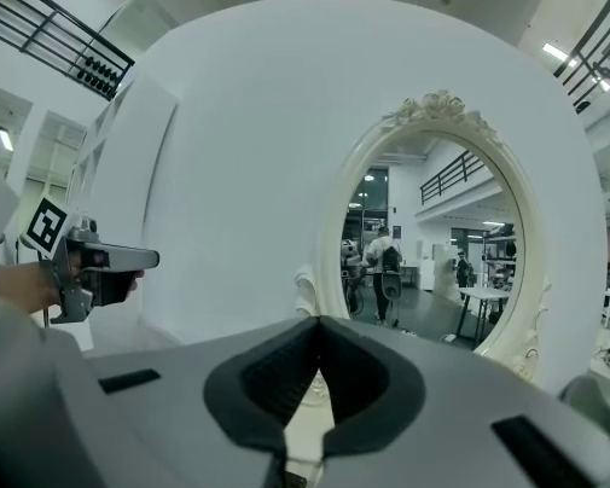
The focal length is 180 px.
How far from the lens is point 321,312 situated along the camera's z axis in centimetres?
35.1

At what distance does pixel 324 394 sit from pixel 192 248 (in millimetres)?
563

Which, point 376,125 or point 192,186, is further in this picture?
point 192,186

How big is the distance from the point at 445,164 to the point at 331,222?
33.8 cm

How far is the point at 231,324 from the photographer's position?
0.508 metres

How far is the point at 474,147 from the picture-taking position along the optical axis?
305 millimetres

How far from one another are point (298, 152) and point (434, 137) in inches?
13.93

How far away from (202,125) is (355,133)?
0.600 metres

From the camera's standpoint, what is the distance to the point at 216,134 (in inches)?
22.19

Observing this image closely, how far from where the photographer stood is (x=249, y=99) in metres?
0.533

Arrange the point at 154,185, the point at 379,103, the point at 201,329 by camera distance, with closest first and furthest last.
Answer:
the point at 379,103, the point at 201,329, the point at 154,185

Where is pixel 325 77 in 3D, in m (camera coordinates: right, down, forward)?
(0.058, -0.536, 0.455)

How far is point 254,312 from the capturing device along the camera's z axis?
1.599ft

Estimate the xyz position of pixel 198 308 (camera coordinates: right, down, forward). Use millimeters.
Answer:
(-348, 214, 548)

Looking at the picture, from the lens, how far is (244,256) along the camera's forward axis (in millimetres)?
502

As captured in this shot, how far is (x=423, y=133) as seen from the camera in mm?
329

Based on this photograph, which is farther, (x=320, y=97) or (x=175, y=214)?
(x=175, y=214)

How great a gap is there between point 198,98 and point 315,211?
2.597ft

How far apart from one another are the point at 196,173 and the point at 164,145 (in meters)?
0.339

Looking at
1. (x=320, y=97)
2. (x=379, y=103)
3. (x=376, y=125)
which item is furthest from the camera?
(x=320, y=97)

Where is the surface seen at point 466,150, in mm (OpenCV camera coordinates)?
(402, -229, 322)

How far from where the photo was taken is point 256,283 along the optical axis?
1.601 ft

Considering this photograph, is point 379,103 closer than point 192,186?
Yes
